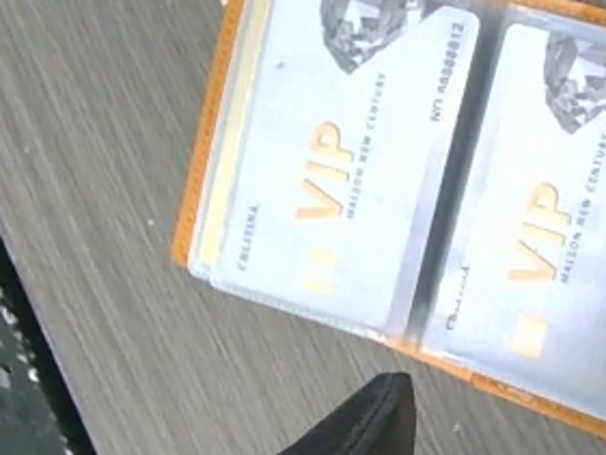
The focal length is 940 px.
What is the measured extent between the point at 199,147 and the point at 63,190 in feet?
0.183

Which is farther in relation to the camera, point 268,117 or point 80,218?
point 80,218

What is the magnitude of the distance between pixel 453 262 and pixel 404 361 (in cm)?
3.9

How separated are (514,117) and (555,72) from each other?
0.015 metres

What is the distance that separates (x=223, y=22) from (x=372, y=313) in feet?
0.317

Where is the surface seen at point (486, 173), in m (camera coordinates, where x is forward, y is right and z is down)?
(0.234, 0.046, -0.014)

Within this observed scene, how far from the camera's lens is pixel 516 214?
230 millimetres

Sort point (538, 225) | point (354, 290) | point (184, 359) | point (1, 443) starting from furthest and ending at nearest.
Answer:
1. point (1, 443)
2. point (184, 359)
3. point (354, 290)
4. point (538, 225)

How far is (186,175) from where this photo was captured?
11.79 inches

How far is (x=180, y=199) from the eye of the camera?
302 mm

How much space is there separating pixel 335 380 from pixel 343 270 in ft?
0.137

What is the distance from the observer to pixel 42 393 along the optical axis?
1.108 ft

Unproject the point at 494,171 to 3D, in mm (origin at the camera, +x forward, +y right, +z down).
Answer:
(232, 48, -14)

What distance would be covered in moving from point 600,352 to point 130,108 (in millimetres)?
165

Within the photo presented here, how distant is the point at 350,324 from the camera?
0.829 feet

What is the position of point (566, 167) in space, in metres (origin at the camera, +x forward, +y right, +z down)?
(0.222, 0.064, -0.015)

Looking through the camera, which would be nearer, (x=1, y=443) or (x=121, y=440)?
(x=121, y=440)

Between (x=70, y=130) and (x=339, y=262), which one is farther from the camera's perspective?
(x=70, y=130)

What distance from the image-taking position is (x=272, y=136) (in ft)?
0.839

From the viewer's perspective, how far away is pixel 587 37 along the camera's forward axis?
21.8 cm

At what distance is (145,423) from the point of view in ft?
1.033

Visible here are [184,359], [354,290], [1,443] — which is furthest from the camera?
[1,443]

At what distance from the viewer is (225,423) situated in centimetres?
29.8
